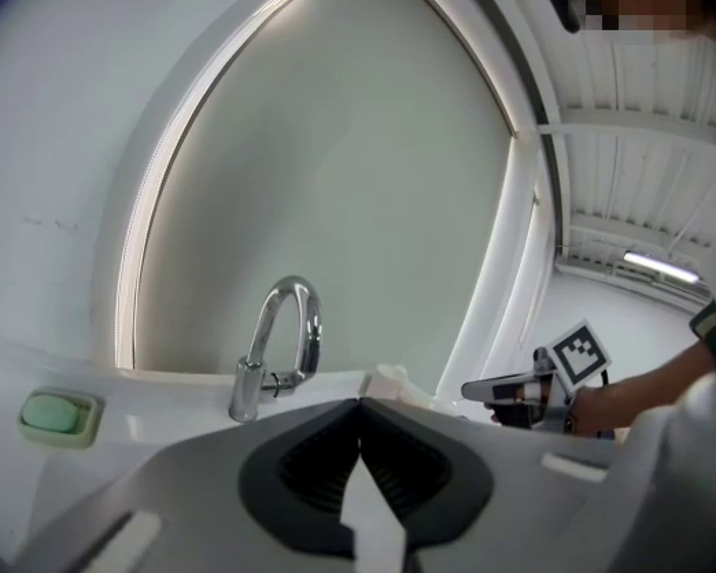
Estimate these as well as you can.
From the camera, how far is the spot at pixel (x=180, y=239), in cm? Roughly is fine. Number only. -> 33
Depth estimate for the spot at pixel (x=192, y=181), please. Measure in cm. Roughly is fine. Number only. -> 32
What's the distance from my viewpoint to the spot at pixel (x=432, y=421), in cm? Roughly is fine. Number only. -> 7
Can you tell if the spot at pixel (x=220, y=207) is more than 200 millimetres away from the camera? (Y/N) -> Y
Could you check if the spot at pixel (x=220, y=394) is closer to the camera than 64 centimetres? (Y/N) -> Y
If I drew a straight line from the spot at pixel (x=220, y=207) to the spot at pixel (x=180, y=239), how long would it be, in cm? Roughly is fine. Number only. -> 10
